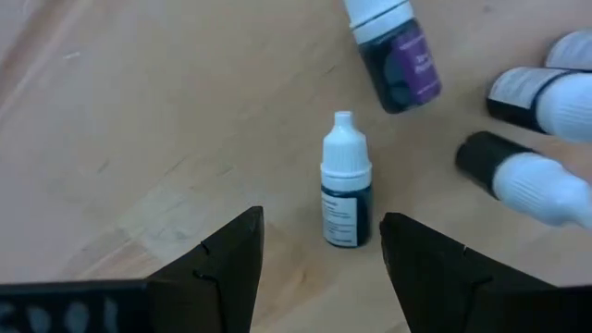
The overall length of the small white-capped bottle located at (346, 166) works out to 0.048 metres.
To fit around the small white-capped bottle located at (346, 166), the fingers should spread 0.017 metres.
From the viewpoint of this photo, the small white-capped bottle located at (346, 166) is 0.099 metres away.
